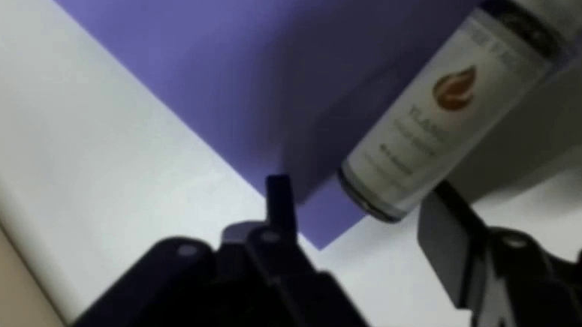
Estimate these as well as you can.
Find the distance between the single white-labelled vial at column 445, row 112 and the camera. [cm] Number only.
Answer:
13.8
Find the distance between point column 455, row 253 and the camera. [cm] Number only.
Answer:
14.7
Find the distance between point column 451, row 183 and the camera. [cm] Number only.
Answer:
17.8
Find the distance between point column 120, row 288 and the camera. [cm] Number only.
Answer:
10.4
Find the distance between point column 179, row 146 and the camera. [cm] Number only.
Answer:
18.4
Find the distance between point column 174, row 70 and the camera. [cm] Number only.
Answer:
17.3
